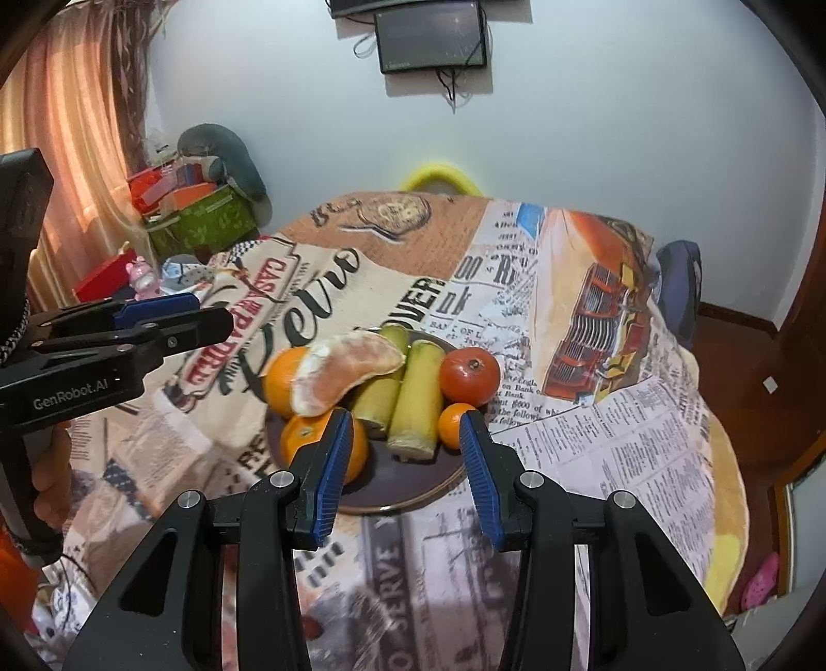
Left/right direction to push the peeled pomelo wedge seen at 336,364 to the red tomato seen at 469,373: right.
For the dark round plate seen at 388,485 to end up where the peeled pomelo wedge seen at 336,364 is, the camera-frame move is 0.039 m left, 0.090 m up and 0.015 m forward.
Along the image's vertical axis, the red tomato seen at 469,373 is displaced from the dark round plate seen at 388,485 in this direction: up.
